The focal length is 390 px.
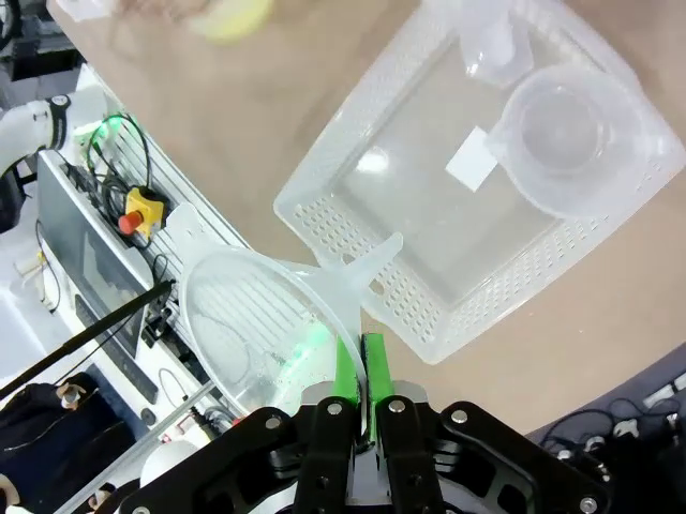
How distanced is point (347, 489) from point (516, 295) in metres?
0.264

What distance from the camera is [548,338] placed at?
0.361 m

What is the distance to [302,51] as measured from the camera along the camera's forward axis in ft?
1.182

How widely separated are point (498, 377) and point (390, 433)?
14.25 inches

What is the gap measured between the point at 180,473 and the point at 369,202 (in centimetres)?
34.4

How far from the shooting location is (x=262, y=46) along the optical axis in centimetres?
37.6

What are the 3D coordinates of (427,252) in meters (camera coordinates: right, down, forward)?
(0.083, -0.012, 0.388)

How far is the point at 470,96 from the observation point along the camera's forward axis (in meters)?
0.312

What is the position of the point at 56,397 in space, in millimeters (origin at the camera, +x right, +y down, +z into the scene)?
(-1136, 528, 1161)

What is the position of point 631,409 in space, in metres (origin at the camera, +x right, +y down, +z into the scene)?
(1.168, 0.596, 1.198)

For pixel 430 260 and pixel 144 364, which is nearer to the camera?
pixel 430 260

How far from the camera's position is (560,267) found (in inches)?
10.39

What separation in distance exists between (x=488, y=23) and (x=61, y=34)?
2.111 meters

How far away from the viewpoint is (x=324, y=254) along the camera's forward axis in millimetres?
352

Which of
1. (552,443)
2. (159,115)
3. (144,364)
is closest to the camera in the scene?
(159,115)

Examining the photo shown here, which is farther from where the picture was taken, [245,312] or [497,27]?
[497,27]

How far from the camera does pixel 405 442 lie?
3.42 inches

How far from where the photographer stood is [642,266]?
29.1 cm

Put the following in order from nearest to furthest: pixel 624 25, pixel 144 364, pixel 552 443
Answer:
1. pixel 624 25
2. pixel 144 364
3. pixel 552 443

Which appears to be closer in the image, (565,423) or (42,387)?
(42,387)

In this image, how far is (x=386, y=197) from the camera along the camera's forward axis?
385 mm

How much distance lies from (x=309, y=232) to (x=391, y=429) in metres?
0.280

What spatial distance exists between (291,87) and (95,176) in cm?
61.8
